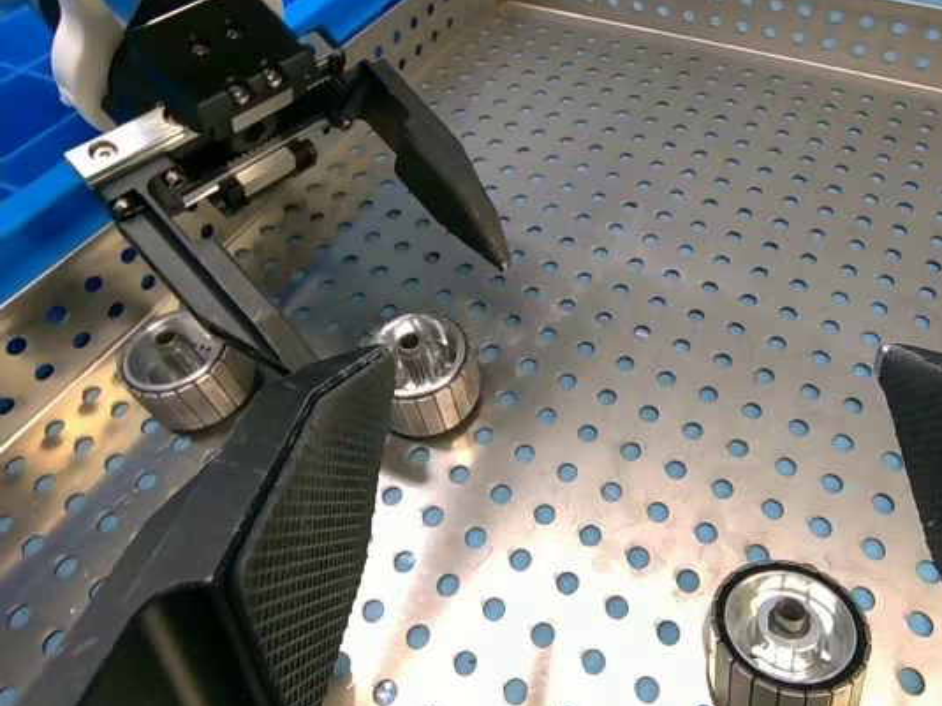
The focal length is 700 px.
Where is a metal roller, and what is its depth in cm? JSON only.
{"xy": [787, 631], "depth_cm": 16.2}
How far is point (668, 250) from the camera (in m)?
0.27
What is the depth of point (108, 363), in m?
0.25
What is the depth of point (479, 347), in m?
0.25
